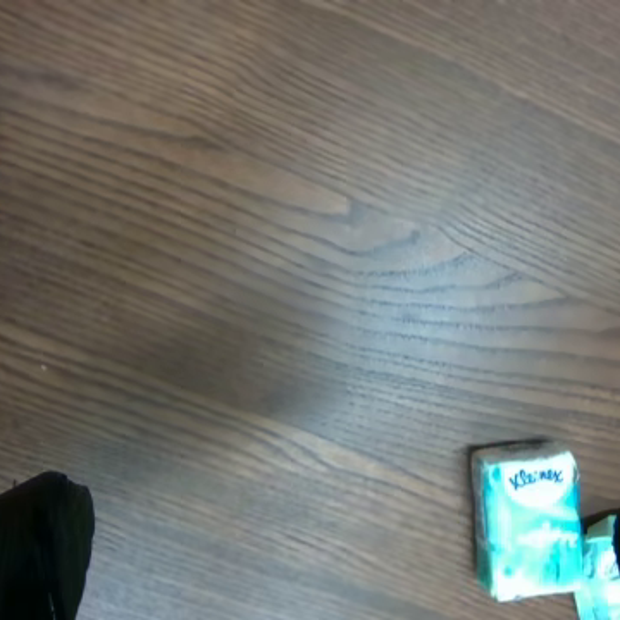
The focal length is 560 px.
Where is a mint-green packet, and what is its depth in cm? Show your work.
Location: (524, 472)
Endpoints: (476, 524), (580, 518)
Apparent size = √((580 - 476)² + (524 - 518)²) = 104 px
Physical size ≈ 5.2 cm
Distance = focal length × physical size / apparent size = 560 × 5.2 / 104 = 28.0 cm
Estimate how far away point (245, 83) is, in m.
0.28
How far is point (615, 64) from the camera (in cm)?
30.9
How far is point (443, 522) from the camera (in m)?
0.31
